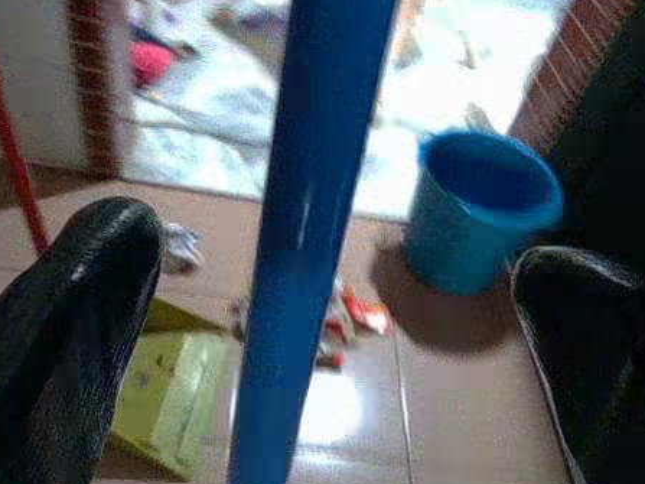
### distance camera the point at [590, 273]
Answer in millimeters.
88 millimeters.

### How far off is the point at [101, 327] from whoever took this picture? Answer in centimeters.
Around 7.7 centimeters.

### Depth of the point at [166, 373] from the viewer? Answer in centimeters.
Estimated at 99.5 centimeters.

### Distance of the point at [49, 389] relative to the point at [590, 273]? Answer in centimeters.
7.4 centimeters or so.

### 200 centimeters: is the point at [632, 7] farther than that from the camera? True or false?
False

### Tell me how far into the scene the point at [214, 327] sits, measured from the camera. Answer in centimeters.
It's roughly 105.3 centimeters from the lens.

